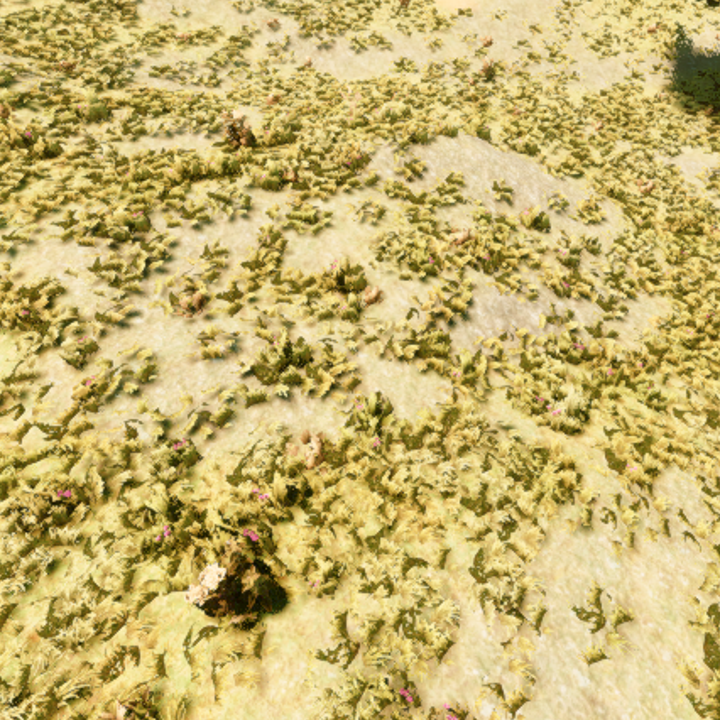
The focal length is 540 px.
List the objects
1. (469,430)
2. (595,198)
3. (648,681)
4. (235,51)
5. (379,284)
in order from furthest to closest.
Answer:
1. (235,51)
2. (595,198)
3. (379,284)
4. (469,430)
5. (648,681)

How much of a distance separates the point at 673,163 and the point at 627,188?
2696mm

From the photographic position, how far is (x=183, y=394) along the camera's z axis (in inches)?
291

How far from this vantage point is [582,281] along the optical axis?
10.1m

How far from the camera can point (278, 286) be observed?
8.89m

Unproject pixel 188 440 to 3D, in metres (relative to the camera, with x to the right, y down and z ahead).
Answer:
(-1.99, 0.90, 6.94)

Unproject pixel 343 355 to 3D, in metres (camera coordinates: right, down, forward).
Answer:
(-0.20, -0.11, 8.11)

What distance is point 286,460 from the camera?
22.5 ft

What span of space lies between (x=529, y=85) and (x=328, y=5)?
7287mm

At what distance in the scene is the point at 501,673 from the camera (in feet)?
17.3

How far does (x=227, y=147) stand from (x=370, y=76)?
22.5 feet

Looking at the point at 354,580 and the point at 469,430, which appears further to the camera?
the point at 469,430

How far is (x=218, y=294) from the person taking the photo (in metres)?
8.77

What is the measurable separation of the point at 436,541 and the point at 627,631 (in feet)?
7.04

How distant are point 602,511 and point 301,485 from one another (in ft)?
11.9

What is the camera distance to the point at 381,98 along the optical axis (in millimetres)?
14338

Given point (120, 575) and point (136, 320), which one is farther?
point (136, 320)

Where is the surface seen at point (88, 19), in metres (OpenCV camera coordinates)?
(-7.39, -9.40, 14.79)

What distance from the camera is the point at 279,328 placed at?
27.0 ft

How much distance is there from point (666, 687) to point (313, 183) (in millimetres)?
9143

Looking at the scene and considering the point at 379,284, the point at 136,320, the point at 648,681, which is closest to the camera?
the point at 648,681

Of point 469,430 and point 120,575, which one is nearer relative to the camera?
point 120,575

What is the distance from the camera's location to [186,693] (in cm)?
516
